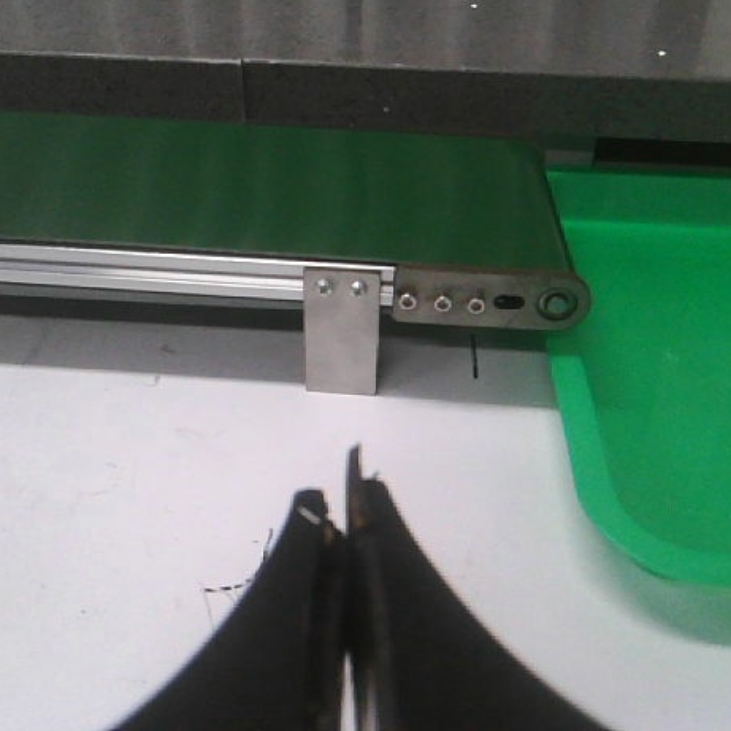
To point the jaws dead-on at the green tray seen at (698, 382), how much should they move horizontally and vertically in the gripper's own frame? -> right: 17.4 cm, down: 8.5 cm
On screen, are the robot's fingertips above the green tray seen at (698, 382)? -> no
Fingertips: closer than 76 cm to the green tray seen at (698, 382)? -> yes
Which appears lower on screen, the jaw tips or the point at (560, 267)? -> the jaw tips
